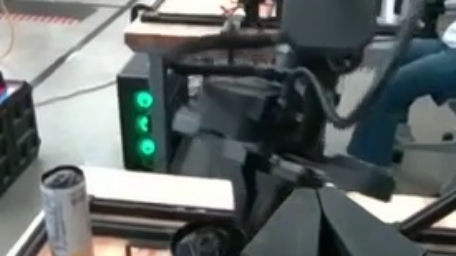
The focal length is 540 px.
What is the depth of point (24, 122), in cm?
243.2
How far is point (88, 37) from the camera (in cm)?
413.2
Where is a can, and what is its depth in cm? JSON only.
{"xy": [65, 201], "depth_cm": 68.3}
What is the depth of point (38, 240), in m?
0.794
